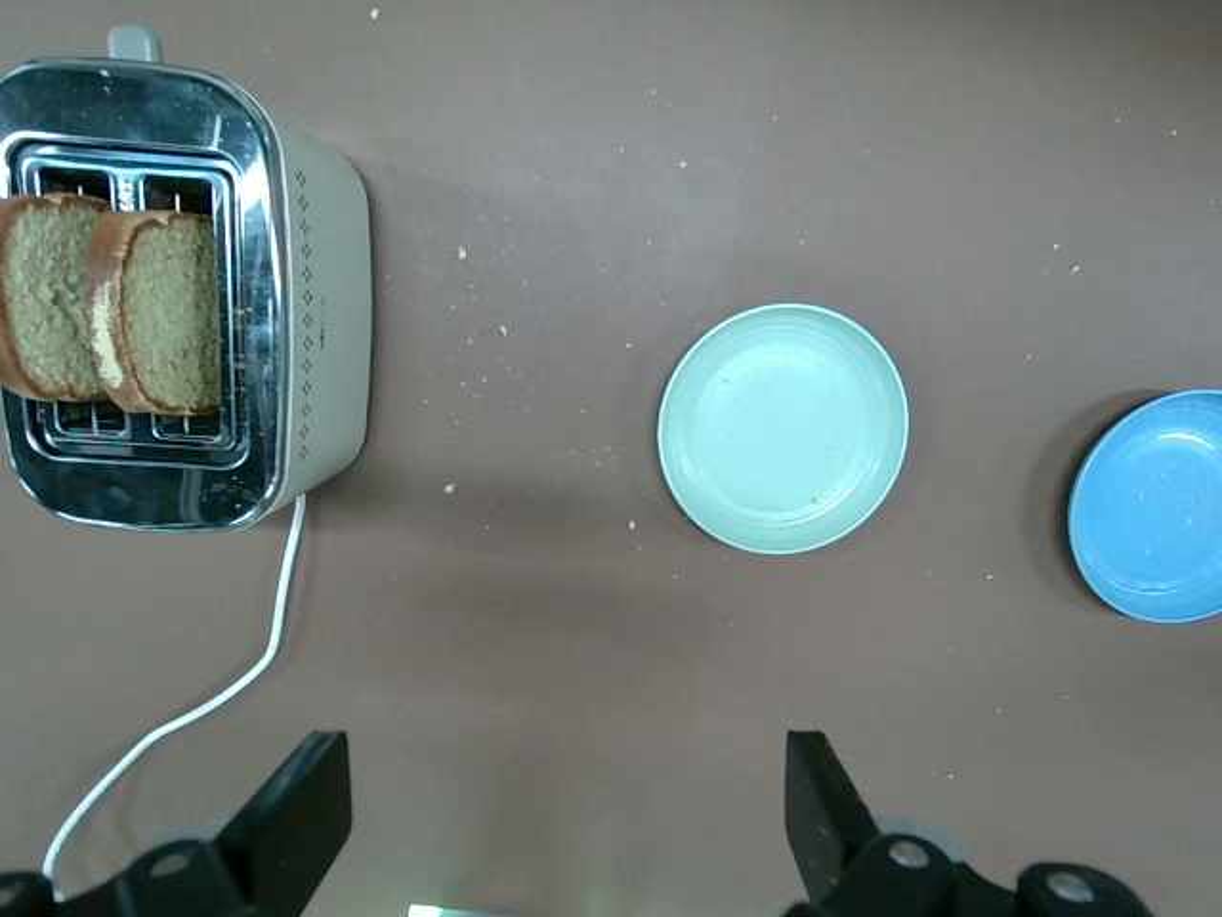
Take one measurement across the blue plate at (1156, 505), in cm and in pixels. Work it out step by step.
Physical span ≈ 18.3 cm
Edge pixels: (1143, 405), (1143, 619)
Span in the image = 619 - 405 = 214 px
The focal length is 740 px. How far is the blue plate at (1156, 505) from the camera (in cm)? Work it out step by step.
Distance from the camera = focal length × physical span / span in the image = 740 × 18.3 / 214 = 63.3 cm
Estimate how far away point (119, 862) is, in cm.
65.6
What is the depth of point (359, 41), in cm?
53.5
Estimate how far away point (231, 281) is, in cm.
39.1
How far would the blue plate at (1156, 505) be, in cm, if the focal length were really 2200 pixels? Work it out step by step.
Distance from the camera = focal length × physical span / span in the image = 2200 × 18.3 / 214 = 188.1 cm
